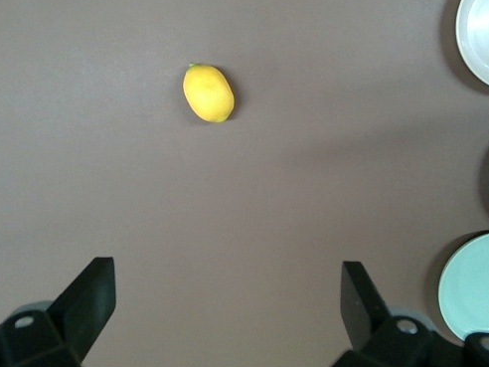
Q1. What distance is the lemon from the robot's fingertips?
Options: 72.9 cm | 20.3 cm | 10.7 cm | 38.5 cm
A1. 38.5 cm

